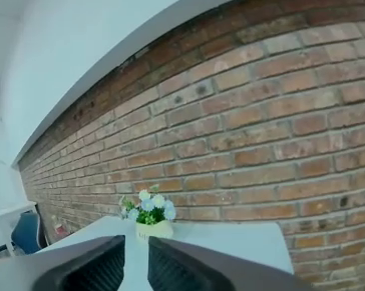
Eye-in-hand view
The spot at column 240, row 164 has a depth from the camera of 468 millimetres.
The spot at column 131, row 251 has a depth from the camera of 386 millimetres.
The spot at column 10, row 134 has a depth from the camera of 1185 millimetres.
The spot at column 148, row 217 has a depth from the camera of 391 millimetres.
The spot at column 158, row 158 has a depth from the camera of 566 millimetres.
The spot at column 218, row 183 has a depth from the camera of 494 millimetres.
